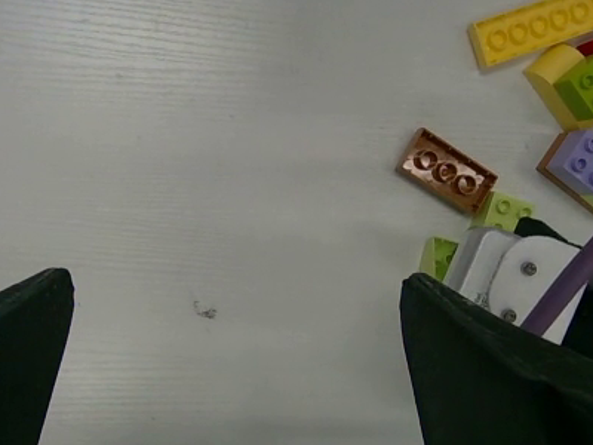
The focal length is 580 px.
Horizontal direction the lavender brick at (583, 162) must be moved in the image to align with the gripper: left.
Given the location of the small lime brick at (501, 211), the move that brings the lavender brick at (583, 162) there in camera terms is 5.3 centimeters left, 3.2 centimeters down and 0.3 centimeters forward.
